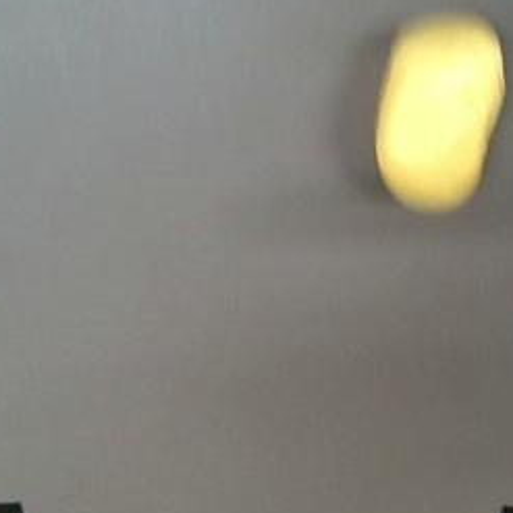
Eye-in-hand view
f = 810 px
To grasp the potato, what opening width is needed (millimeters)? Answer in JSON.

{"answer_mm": 59}

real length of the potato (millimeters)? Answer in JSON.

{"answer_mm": 102}

